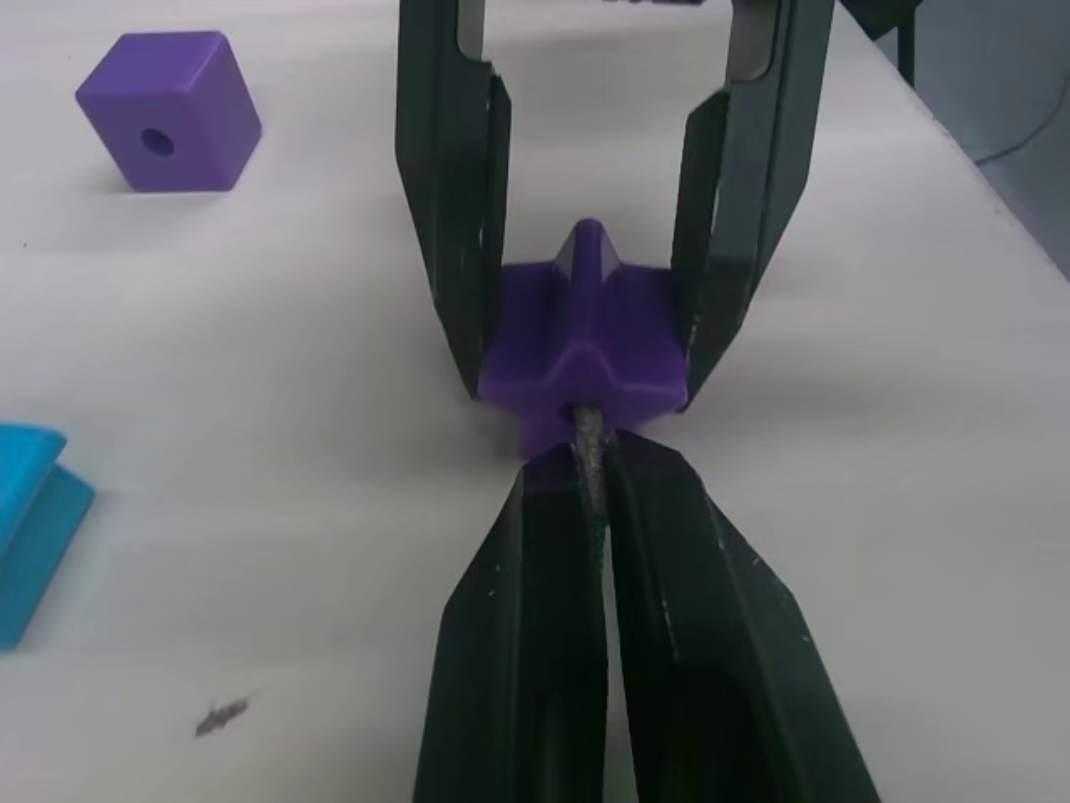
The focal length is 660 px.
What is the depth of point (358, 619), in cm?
9.8
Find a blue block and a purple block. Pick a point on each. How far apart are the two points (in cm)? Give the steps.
Blue block: at (45, 501), depth ≈ 9.8 cm
Purple block: at (164, 101), depth ≈ 14.5 cm
Offset in the image plane ≈ 8.3 cm
Depth offset = 14.5 - 9.8 = 4.7 cm
Total distance = √(offset in the image plane² + depth offset²) = √(8.3² + 4.7²) = 9.5 cm
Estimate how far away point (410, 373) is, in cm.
12.4
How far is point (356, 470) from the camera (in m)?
0.112
